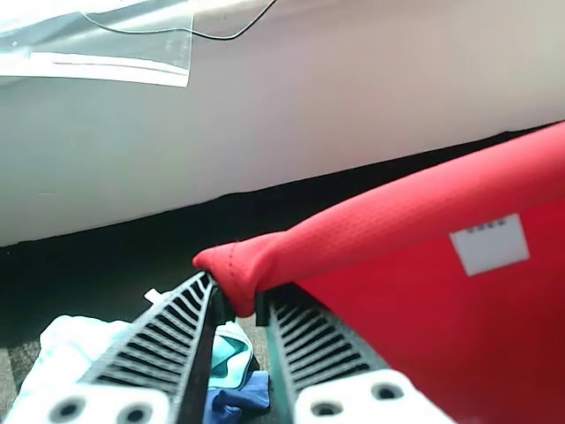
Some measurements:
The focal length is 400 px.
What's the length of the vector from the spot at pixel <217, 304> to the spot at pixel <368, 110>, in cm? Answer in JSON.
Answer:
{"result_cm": 43.3}
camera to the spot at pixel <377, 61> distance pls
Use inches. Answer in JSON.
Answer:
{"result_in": 18.1}
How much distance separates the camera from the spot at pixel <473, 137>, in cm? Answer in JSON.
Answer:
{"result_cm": 53.7}
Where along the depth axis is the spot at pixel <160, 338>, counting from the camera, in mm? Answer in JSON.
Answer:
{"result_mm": 93}
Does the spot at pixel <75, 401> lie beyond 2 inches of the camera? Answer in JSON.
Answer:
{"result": true}
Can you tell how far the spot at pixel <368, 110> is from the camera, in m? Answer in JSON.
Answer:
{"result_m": 0.503}
